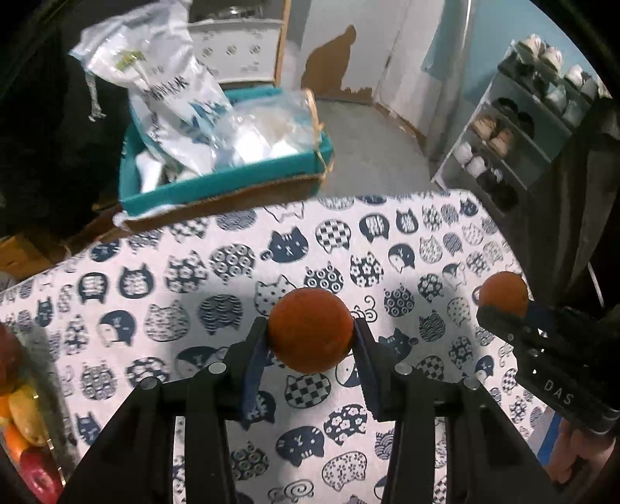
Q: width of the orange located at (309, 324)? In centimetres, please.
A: 4.0 cm
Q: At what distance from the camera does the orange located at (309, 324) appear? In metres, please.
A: 0.101 m
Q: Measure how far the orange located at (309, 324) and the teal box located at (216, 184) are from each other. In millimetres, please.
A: 282 mm
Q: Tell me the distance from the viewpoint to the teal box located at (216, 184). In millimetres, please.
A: 310 mm
